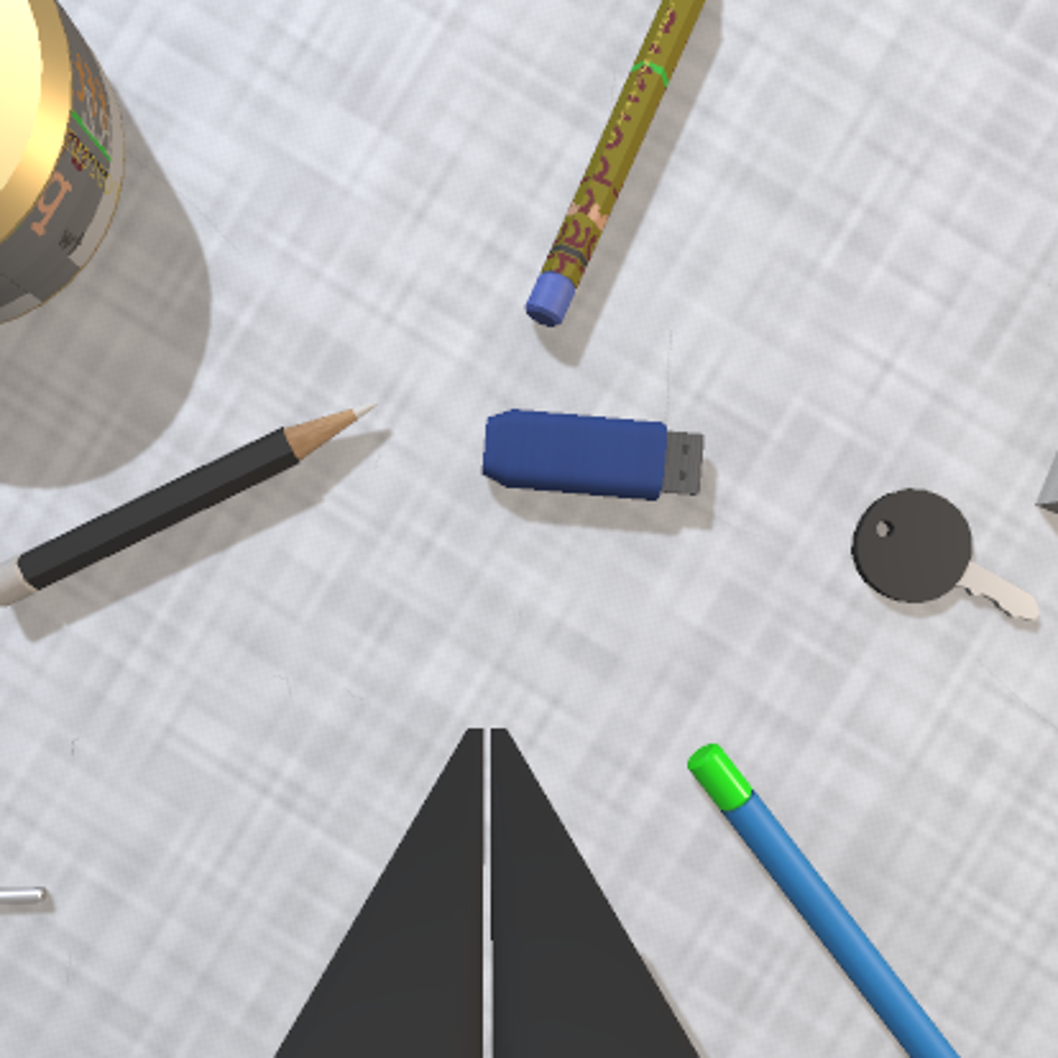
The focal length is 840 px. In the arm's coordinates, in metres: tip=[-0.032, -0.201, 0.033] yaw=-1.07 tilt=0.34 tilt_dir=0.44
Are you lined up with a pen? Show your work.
Pen: at (875, 980)
Where the gripper would land: (483, 707)
Gap right in the picture ≈ 0.089 m
Gap up in the picture ≈ -0.061 m
Picture right, in the arm's axes = (cos(yaw), sin(yaw)) = (cos(-1.07), sin(-1.07)) = (0.480, -0.877)
Picture up, in the arm's axes = (-sin(yaw), cos(yaw)) = (0.877, 0.480)
Move = gap right × picture right + gap up × picture up = 0.089 × (0.480, -0.877) + (-0.061) × (0.877, 0.480) = (-0.011, -0.107) m
Goal = tip + move = (-0.032, -0.201) + (-0.011, -0.107) = (-0.043, -0.308) m
Length of the move = √((-0.011)² + (-0.107)²) = 0.108 m
Lined up (within 0.02 m)? 0.108 ≥ 0.02, so no
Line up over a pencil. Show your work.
Pencil: at (162, 509)
Where the gripper would land: (483, 707)
Gap right in the picture ≈ -0.074 m
Gap up in the picture ≈ 0.046 m
Picture right, in the arm's axes = (cos(yaw), sin(yaw)) = (cos(-1.07), sin(-1.07)) = (0.480, -0.877)
Picture up, in the arm's axes = (-sin(yaw), cos(yaw)) = (0.877, 0.480)
Move = gap right × picture right + gap up × picture up = -0.074 × (0.480, -0.877) + 0.046 × (0.877, 0.480) = (0.005, 0.087) m
Goal = tip + move = (-0.032, -0.201) + (0.005, 0.087) = (-0.027, -0.114) m
Length of the move = √(0.005² + 0.087²) = 0.087 m
Lined up before moving (within 0.02 m)? 0.087 ≥ 0.02, so no
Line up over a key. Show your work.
Key: at (926, 553)
Where the gripper would land: (483, 707)
Gap right in the picture ≈ 0.104 m
Gap up in the picture ≈ 0.036 m
Picture right, in the arm's axes = (cos(yaw), sin(yaw)) = (cos(-1.07), sin(-1.07)) = (0.480, -0.877)
Picture up, in the arm's axes = (-sin(yaw), cos(yaw)) = (0.877, 0.480)
Move = gap right × picture right + gap up × picture up = 0.104 × (0.480, -0.877) + 0.036 × (0.877, 0.480) = (0.081, -0.074) m
Goal = tip + move = (-0.032, -0.201) + (0.081, -0.074) = (0.049, -0.275) m
Length of the move = √(0.081² + (-0.074)²) = 0.110 m
Lined up before moving (within 0.02 m)? 0.110 ≥ 0.02, so no
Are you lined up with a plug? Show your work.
Plug: at (591, 456)
Where the gripper would land: (483, 707)
Gap right in the picture ≈ 0.025 m
Gap up in the picture ≈ 0.058 m
Picture right, in the arm's axes = (cos(yaw), sin(yaw)) = (cos(-1.07), sin(-1.07)) = (0.480, -0.877)
Picture up, in the arm's axes = (-sin(yaw), cos(yaw)) = (0.877, 0.480)
Move = gap right × picture right + gap up × picture up = 0.025 × (0.480, -0.877) + 0.058 × (0.877, 0.480) = (0.063, 0.006) m
Goal = tip + move = (-0.032, -0.201) + (0.063, 0.006) = (0.031, -0.195) m
Length of the move = √(0.063² + 0.006²) = 0.063 m
Lined up (within 0.02 m)? 0.063 ≥ 0.02, so no
